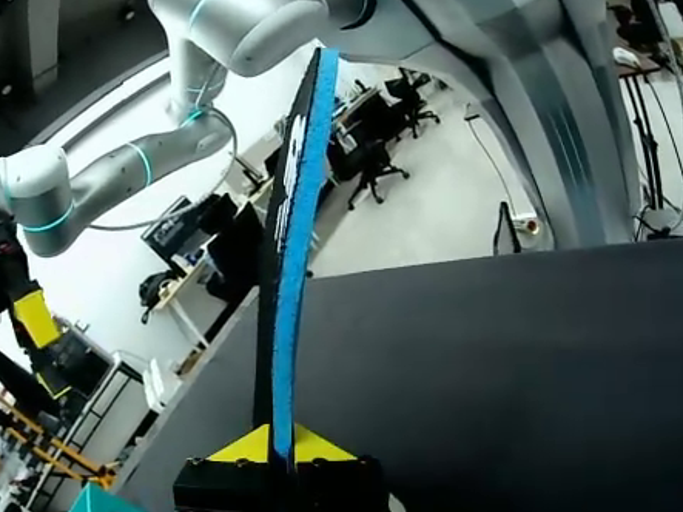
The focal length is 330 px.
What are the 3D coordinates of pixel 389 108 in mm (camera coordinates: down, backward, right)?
(-1920, -3933, 680)

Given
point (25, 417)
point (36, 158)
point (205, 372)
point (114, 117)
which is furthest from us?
point (114, 117)

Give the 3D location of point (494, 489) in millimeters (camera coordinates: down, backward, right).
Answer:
(193, -209, 147)

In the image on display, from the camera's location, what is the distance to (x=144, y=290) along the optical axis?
2496 mm

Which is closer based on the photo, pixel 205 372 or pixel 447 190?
pixel 205 372

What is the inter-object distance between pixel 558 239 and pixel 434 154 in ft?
8.409

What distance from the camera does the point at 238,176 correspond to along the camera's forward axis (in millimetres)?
3244

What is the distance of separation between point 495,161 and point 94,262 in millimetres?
3422

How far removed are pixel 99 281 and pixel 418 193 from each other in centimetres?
285.8

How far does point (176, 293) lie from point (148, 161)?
1.982 metres

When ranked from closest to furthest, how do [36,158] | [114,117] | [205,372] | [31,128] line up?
1. [36,158]
2. [205,372]
3. [31,128]
4. [114,117]

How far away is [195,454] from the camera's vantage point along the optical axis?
1.627 ft

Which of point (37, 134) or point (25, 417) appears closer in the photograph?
point (25, 417)

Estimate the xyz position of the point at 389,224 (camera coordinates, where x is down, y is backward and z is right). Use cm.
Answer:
(-25.1, -254.6, 37.8)

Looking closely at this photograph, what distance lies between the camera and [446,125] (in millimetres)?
3490

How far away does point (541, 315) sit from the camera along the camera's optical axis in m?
0.320

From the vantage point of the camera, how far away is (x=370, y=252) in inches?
94.56

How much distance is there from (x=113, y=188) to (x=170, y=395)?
6.331ft

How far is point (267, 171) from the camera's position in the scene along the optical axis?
10.290ft

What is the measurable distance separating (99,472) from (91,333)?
1.248 meters

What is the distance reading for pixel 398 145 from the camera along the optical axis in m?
3.989

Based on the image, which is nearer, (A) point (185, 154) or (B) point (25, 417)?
(A) point (185, 154)

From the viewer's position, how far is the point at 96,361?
1836mm
